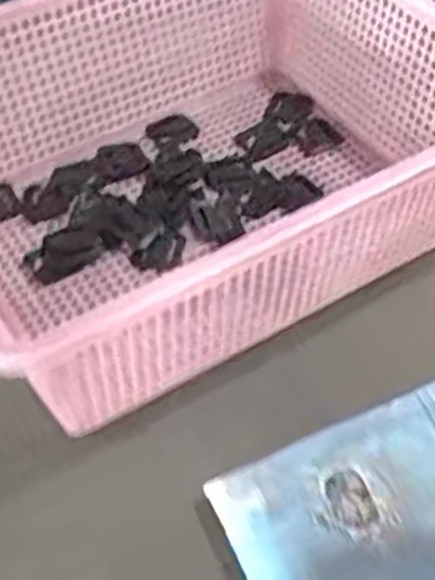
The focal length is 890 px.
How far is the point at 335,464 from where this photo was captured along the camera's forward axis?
0.487m

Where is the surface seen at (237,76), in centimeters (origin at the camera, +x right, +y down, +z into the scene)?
(1.8, -18.3, 76.3)

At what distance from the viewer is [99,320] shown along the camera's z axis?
43.7cm

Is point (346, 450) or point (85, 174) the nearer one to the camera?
point (346, 450)

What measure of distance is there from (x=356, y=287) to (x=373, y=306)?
0.71 inches

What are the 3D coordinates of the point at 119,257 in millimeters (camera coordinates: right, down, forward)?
(-70, -23, 640)

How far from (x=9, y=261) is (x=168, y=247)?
4.49 inches

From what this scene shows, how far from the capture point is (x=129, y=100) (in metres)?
0.725

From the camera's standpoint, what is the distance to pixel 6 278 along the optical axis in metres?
0.622

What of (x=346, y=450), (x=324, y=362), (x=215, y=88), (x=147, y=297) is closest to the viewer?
(x=147, y=297)

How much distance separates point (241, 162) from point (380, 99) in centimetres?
12.0

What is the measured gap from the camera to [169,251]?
64.1 cm

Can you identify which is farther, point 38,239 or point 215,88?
point 215,88

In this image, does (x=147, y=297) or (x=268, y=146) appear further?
(x=268, y=146)

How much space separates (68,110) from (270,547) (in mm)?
396

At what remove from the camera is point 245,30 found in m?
0.749

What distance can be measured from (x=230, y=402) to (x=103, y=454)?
8.7cm

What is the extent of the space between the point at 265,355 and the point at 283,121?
0.779 ft

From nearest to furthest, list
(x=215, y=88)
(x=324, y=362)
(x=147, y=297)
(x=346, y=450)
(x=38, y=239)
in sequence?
(x=147, y=297)
(x=346, y=450)
(x=324, y=362)
(x=38, y=239)
(x=215, y=88)

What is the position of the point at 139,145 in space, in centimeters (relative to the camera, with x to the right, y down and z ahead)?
(-6.3, -11.7, 72.1)

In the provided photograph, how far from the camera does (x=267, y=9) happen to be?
0.746 metres

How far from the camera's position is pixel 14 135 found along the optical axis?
68.2 cm

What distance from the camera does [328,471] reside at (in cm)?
48.3
